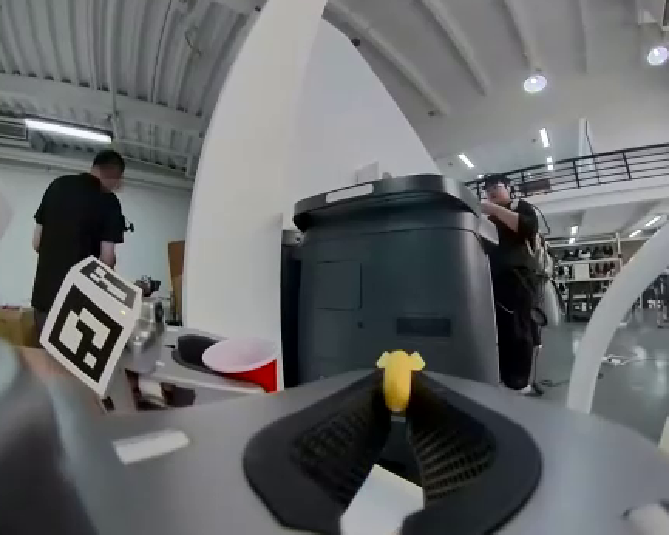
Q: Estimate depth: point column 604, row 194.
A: 249.7 cm.
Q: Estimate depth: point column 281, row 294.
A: 72.3 cm.
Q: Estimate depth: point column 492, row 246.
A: 48.1 cm.
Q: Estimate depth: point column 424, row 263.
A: 46.6 cm.
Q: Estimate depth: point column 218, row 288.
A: 56.4 cm.
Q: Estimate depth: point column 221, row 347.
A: 24.4 cm.
